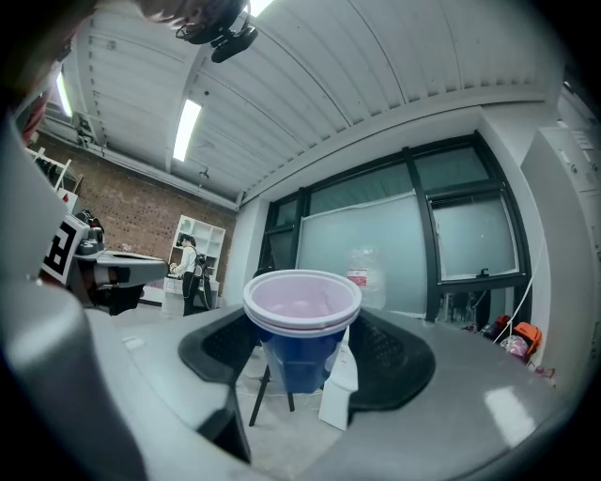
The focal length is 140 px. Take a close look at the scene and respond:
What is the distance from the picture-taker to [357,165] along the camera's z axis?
1732mm

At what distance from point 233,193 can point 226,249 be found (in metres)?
1.344

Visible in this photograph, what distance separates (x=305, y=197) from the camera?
2334mm

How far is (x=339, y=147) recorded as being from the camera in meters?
1.547

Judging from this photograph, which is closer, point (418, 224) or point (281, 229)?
point (418, 224)

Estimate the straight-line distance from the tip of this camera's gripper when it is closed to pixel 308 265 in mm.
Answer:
1841

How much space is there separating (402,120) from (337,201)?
4.219 ft

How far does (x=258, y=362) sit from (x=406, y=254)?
4.968 feet

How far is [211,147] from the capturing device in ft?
5.879

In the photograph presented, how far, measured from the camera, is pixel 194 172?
231.4cm

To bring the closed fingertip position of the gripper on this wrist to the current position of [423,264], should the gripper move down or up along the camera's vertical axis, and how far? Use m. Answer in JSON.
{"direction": "down", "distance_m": 0.190}

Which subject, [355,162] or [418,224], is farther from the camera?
[355,162]

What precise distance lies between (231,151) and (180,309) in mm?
2685

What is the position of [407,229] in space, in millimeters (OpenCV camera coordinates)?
(1014, -74, 1201)

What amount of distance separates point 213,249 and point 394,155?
3529 millimetres

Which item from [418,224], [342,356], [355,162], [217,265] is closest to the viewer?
[342,356]

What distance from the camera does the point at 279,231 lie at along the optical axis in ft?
8.065

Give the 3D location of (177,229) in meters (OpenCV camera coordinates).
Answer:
(-2.403, -0.145, 2.186)

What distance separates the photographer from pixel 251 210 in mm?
2860

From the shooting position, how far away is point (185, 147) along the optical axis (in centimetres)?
144.4

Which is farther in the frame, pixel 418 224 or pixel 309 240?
pixel 309 240

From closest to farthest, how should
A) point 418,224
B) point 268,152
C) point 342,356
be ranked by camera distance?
point 342,356, point 418,224, point 268,152

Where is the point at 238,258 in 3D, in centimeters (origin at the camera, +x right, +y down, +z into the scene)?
(-127.1, 42.7, 263.2)

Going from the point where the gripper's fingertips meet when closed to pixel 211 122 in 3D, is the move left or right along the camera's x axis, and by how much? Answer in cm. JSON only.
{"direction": "left", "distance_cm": 123.1}

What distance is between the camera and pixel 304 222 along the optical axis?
7.172 feet

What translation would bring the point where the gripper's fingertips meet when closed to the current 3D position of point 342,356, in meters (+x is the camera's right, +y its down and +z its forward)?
(0.247, 0.683, 0.596)

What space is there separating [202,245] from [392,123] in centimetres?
365.1
